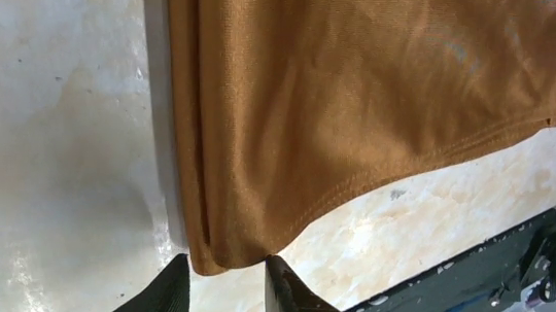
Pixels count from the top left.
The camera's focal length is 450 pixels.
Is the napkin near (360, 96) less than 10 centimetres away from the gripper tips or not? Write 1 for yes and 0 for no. 1
